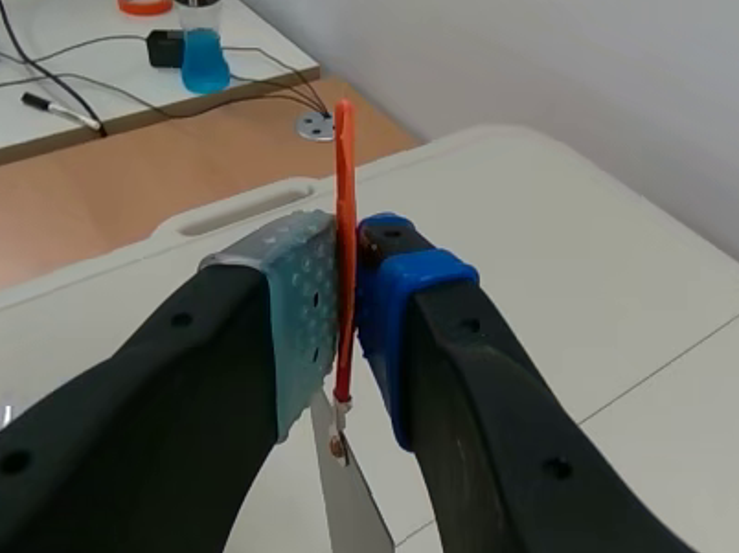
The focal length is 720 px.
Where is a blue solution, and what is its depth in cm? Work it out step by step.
Location: (204, 65)
Endpoints: (205, 30), (205, 92)
Size in pixels = 92 - 30 = 62 px
Physical size ≈ 8.7 cm
Depth = focal length · physical size / size in pixels = 720 · 8.7 / 62 = 101.0 cm
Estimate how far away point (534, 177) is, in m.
0.588
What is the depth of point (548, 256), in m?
0.519
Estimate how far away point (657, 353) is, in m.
0.460
